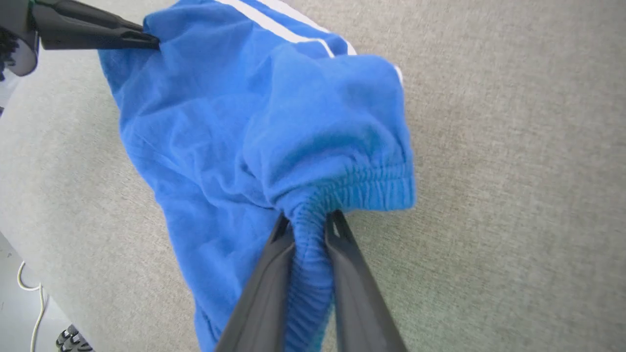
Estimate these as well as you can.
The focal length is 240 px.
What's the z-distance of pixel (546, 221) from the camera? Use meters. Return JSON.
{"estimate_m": 0.126}

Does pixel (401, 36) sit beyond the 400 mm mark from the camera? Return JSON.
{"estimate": false}

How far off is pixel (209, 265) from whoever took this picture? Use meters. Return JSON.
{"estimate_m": 0.139}

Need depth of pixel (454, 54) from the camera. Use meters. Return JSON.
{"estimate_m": 0.167}

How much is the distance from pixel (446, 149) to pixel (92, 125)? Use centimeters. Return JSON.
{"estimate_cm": 33.4}

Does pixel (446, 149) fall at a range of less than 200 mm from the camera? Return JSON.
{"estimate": true}

